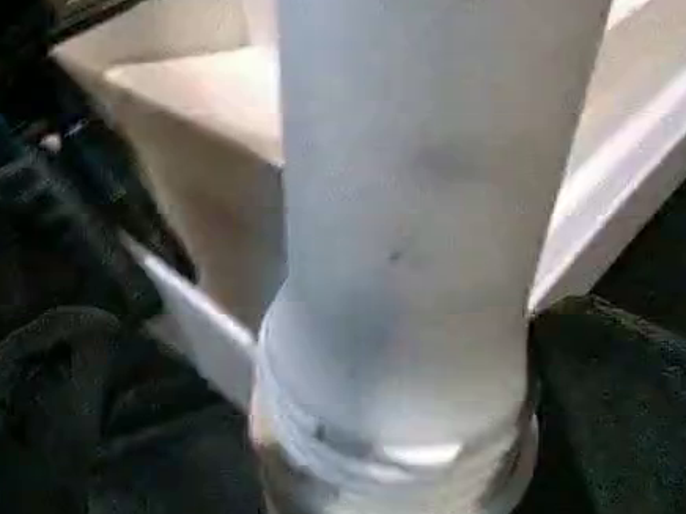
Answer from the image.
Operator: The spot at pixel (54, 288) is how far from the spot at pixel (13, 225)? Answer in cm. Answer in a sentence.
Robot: The actual distance between the spot at pixel (13, 225) and the spot at pixel (54, 288) is close to 4.5 cm.
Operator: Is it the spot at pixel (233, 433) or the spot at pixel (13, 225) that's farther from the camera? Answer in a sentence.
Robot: Given the spot at pixel (233, 433) and the spot at pixel (13, 225), the farther one from the lens is the spot at pixel (13, 225).
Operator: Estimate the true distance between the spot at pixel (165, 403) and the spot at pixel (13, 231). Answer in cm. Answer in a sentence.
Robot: The real-world distance between the spot at pixel (165, 403) and the spot at pixel (13, 231) is approximately 10.8 cm.
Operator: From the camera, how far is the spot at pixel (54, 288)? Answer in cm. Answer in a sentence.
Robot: Judging by eye, the spot at pixel (54, 288) is 20.6 cm from the camera.
